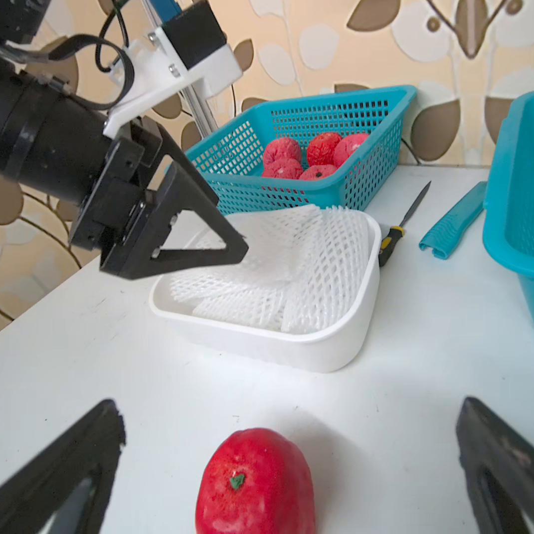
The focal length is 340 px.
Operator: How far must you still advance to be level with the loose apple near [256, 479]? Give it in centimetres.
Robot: About 5 cm along the axis.
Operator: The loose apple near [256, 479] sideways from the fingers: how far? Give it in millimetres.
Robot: 17 mm left, approximately.
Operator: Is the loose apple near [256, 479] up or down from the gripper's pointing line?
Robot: Move down.
